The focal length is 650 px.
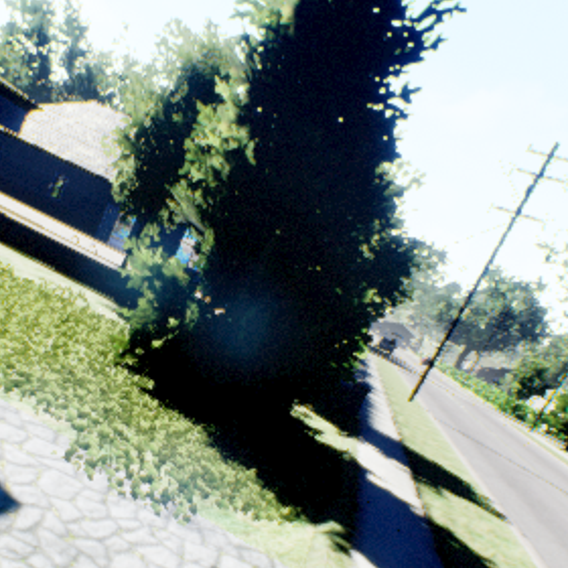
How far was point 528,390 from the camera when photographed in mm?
66984

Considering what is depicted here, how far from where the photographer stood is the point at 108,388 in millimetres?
8721

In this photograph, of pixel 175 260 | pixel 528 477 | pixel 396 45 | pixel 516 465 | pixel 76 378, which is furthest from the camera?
pixel 516 465

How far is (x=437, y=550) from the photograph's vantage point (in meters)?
8.90

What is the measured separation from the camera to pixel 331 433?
46.2 feet

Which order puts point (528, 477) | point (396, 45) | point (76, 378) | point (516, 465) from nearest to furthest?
1. point (76, 378)
2. point (396, 45)
3. point (528, 477)
4. point (516, 465)

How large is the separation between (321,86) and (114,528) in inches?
351

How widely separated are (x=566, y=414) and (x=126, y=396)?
4968 cm

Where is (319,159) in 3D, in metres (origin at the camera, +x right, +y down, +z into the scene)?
(0.48, -2.02, 11.67)

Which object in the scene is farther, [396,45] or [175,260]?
[396,45]

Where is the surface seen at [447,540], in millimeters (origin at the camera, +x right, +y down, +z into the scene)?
(2312, 3773, 9663)

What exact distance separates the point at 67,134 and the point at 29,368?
3615cm

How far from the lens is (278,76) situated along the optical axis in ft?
39.8

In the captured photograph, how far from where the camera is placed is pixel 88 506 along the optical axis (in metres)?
5.17

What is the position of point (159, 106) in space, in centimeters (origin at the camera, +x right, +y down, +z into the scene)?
(-358, -482, 1845)

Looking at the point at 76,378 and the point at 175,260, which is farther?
the point at 175,260

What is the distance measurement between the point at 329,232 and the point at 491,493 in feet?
27.9

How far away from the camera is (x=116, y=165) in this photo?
18266 millimetres

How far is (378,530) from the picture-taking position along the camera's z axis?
8425 millimetres

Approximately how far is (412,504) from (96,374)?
5.63 meters

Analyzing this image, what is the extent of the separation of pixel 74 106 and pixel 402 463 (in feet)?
122

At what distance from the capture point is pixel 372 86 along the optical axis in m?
11.9
